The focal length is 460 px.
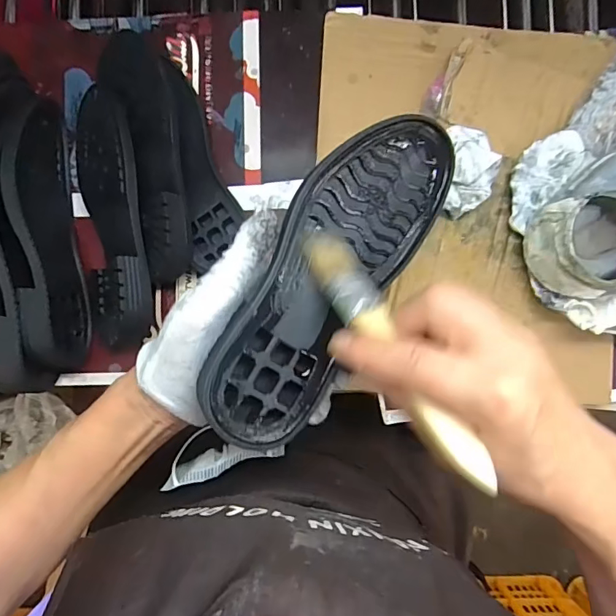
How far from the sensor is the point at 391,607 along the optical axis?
182 mm

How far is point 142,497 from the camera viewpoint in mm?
333

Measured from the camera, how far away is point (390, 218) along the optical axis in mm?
279

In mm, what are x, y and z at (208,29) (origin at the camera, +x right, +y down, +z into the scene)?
(-89, -250, 414)

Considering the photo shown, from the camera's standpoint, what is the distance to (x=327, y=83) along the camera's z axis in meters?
0.391

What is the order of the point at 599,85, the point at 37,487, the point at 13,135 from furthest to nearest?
the point at 599,85, the point at 13,135, the point at 37,487

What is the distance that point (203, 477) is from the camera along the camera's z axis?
1.118 ft

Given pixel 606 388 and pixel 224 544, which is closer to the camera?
pixel 224 544

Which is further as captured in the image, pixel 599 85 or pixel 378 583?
pixel 599 85

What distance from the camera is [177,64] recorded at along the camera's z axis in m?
0.413

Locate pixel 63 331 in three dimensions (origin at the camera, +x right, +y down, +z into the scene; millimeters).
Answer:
(-193, 18, 365)

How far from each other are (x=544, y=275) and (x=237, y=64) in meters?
0.314

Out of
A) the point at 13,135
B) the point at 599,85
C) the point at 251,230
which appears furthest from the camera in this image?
the point at 599,85

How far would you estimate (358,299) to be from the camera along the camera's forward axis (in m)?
0.239

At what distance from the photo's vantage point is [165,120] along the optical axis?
0.366 m

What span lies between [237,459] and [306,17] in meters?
0.383

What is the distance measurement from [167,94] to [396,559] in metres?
0.357

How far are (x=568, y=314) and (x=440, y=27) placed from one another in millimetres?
265

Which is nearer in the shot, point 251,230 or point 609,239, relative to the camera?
point 251,230

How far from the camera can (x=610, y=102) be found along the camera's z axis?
0.381 meters

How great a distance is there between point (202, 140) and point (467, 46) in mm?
233

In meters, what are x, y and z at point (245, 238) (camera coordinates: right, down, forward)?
(-0.031, -0.034, 0.230)

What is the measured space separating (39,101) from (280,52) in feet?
0.665
